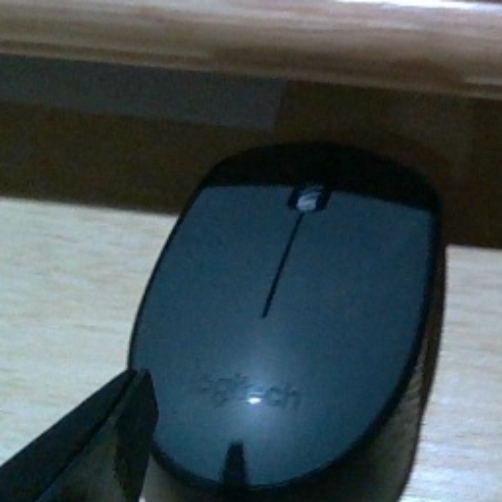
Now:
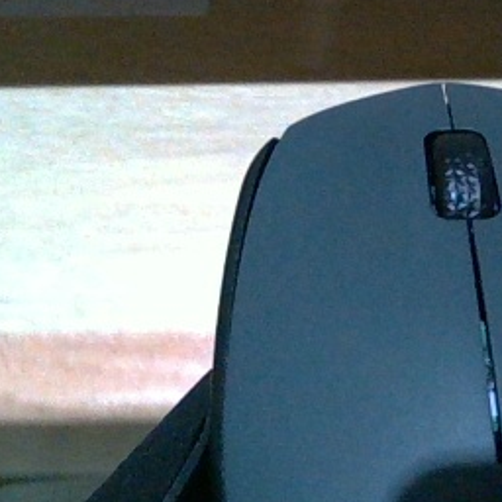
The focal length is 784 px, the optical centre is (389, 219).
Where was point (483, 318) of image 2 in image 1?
moved
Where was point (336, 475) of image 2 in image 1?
moved
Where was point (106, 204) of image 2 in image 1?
hidden
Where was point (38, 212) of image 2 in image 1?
[44, 381]
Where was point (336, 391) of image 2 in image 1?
moved
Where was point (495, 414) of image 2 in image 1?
moved
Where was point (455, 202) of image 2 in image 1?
moved
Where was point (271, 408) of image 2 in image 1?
moved
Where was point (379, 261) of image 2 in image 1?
moved
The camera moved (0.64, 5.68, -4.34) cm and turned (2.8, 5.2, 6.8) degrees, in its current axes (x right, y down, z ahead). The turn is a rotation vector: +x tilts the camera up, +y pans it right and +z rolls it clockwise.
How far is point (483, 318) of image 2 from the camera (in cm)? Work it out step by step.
Same point in image 1: it moved, so can't triangulate
Depth ~ 8.3 cm
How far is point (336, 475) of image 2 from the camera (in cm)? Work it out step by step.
Same point in image 1: it moved, so can't triangulate
Depth ~ 7.5 cm
